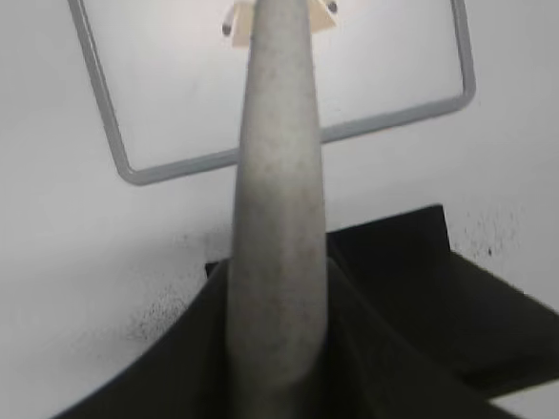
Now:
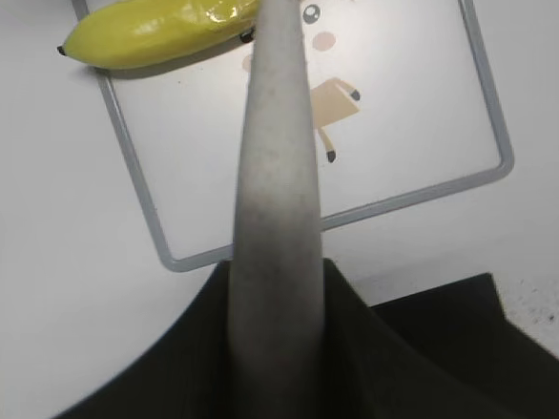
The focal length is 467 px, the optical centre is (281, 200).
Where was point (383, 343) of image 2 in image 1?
on the gripper
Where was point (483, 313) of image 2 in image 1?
[430, 241]
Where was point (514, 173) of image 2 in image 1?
[475, 103]
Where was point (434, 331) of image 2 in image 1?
[384, 256]
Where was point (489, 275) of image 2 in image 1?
[441, 207]
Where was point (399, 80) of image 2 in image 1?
[377, 0]
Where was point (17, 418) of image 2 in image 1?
out of view
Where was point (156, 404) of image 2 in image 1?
on the gripper
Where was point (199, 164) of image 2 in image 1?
[163, 65]
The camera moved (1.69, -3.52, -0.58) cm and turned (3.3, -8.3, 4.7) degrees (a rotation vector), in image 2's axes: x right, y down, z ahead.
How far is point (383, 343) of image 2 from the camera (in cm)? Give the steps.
Match in image 1: it moves with the camera, so can't triangulate
Depth ≈ 8.0 cm
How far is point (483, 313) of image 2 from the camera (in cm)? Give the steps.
Match in image 1: (430, 241)
Lens distortion: small
With the camera's turn undone = (430, 241) rotated by (-3.3, 8.3, -4.7) degrees = (514, 255)
Parallax in y = 255 - 313 = -58 px
Pixels from centre = 255 - 200 = 55 px
Depth = (focal length · move down - pixels from centre · move ahead) / parallax = (467 · (-3.52) - 55 · (-0.58)) / (-58) = (-1643.84 - (-31.9)) / (-58) = -1611.94 / (-58) = 27.8 cm
